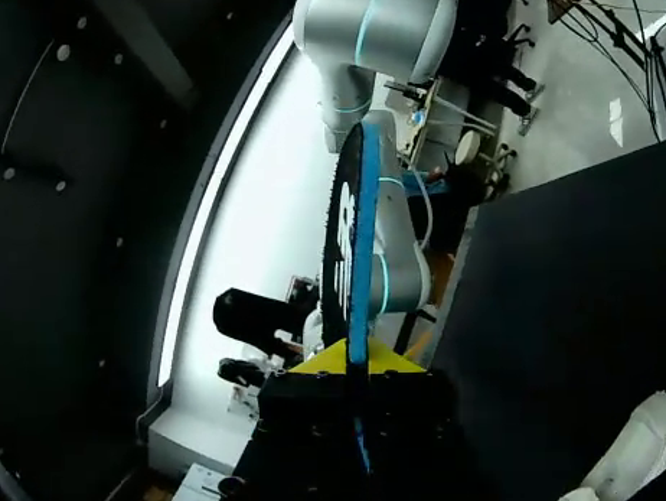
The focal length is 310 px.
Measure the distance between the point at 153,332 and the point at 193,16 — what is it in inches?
133.49

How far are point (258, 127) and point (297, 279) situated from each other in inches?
70.32

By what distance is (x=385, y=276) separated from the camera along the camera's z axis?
1.467 feet

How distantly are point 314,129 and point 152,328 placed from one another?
113.82 inches

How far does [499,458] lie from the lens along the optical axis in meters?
0.415

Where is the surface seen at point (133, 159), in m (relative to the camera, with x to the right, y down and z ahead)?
(-2.091, -0.872, 2.558)

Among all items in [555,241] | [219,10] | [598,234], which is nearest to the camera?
[598,234]

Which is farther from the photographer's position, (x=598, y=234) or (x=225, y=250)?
(x=225, y=250)

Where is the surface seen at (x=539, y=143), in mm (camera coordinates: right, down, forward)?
(1510, -762, 1758)

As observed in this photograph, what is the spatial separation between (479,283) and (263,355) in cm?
293.9

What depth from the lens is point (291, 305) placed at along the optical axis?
2251 mm

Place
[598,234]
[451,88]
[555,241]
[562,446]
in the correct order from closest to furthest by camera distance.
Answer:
[562,446], [598,234], [555,241], [451,88]

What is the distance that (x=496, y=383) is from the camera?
1.758 ft

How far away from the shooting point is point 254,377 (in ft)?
8.132

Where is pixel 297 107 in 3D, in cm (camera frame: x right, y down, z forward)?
(-43.6, -163.8, 324.3)

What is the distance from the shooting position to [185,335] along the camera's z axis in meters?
3.271

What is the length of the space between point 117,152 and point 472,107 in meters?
4.118

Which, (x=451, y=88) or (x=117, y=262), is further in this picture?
(x=451, y=88)

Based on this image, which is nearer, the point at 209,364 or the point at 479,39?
the point at 479,39

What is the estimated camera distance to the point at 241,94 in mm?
2870

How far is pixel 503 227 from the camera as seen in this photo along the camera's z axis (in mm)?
718

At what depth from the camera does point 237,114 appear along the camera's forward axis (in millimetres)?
2869

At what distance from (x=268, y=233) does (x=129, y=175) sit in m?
1.678
